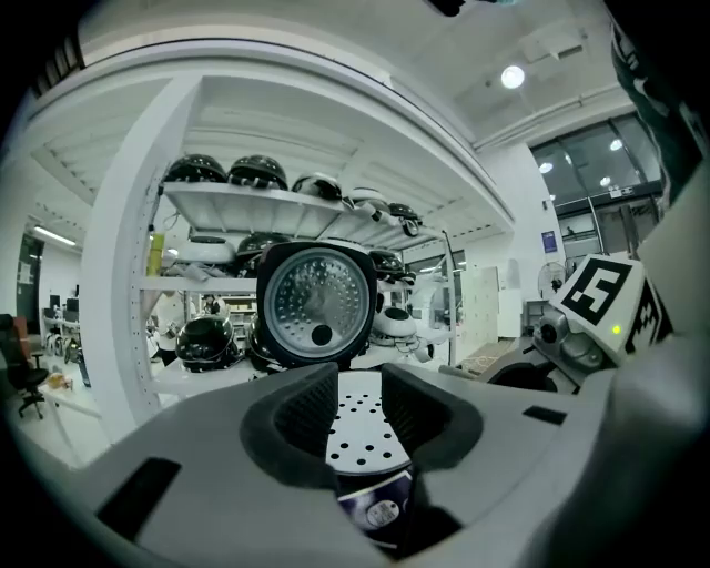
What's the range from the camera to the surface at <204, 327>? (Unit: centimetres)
Roughly 65.8 cm.
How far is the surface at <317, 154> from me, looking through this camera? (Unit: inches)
It's roughly 61.6 in from the lens.
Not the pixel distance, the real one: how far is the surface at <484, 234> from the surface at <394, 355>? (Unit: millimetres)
Looks like 4198 mm.
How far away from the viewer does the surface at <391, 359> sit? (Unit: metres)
Depth: 0.898 m.
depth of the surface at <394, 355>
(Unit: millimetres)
Around 923 mm.
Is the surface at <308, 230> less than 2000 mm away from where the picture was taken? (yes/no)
yes
